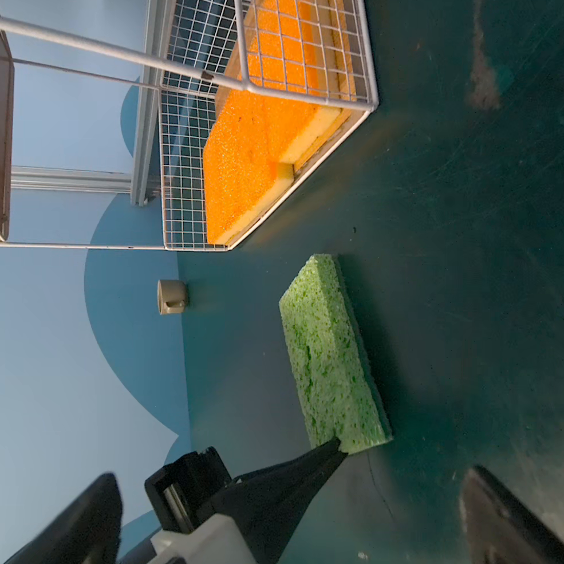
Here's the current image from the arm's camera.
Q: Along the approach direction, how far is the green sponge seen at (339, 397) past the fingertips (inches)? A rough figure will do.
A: Approximately 5 in
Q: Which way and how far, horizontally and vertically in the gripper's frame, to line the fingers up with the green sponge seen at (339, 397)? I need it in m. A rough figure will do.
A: 0.04 m right / 0.08 m down
